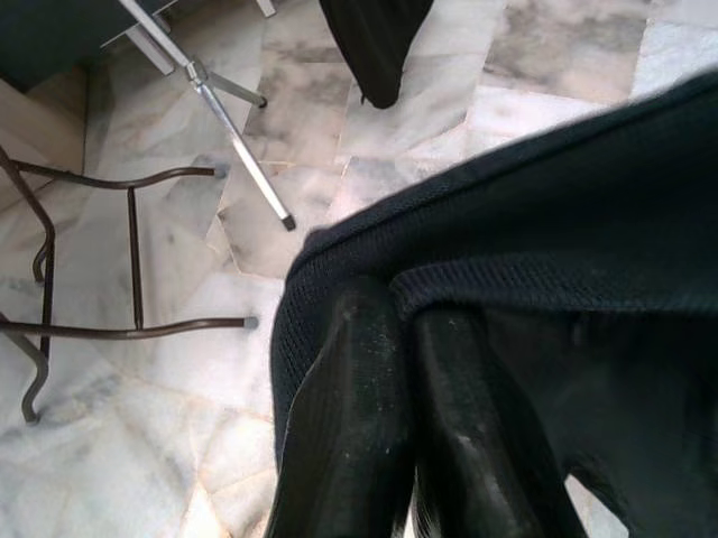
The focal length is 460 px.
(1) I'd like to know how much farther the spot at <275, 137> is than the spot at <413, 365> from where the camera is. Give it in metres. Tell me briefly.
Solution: 1.069 m farther.
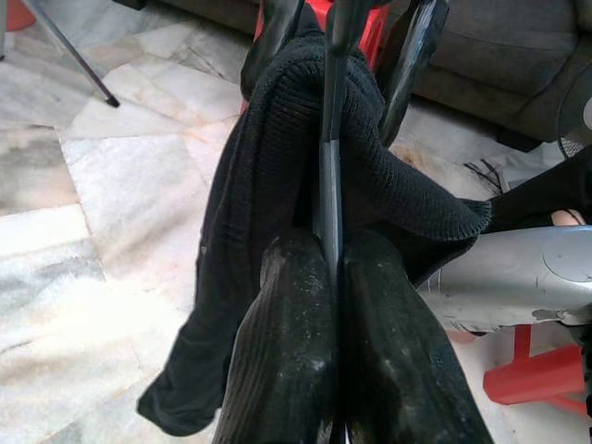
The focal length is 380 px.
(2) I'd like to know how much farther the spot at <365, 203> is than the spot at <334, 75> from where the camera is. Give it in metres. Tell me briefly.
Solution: 0.031 m farther.
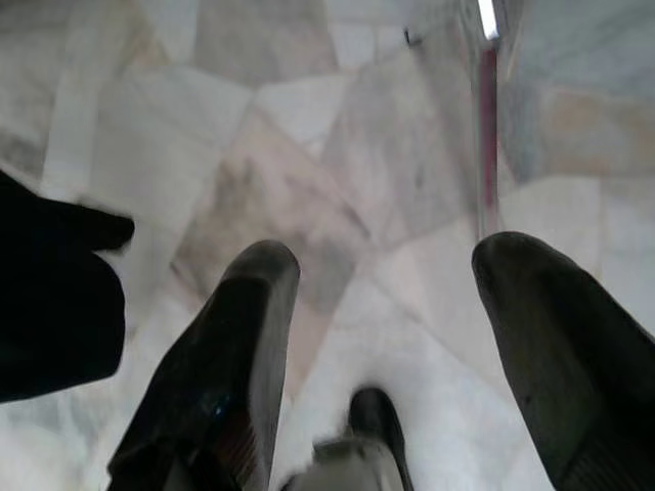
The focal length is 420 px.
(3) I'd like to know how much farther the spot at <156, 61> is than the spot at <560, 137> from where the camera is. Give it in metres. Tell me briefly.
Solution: 0.203 m farther.
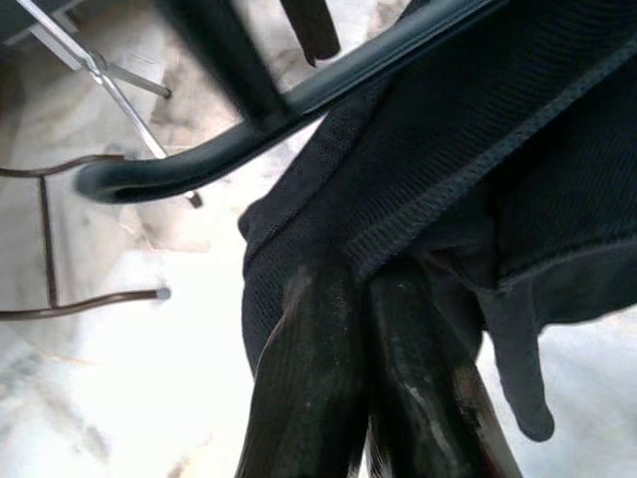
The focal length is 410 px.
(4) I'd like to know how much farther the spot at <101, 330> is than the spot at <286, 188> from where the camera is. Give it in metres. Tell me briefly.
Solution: 0.801 m farther.
